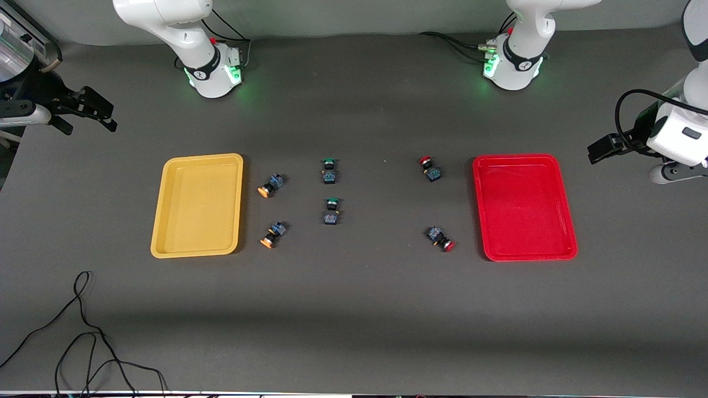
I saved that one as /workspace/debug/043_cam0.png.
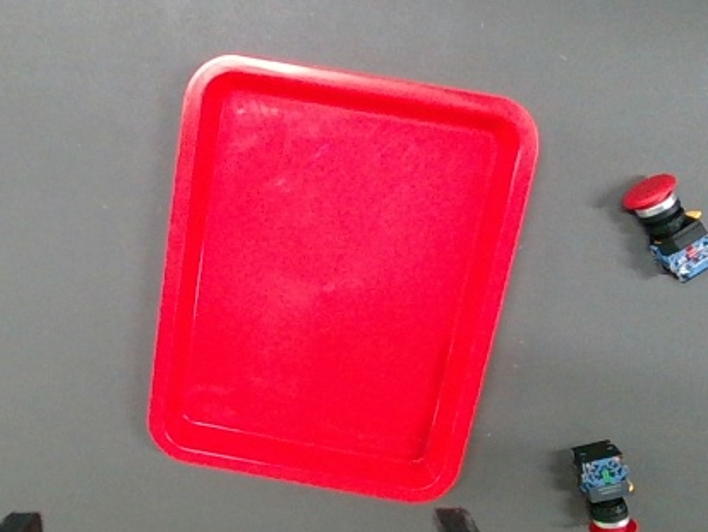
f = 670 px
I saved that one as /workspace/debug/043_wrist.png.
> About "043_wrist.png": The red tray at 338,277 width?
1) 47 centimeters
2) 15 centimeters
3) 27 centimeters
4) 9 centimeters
3
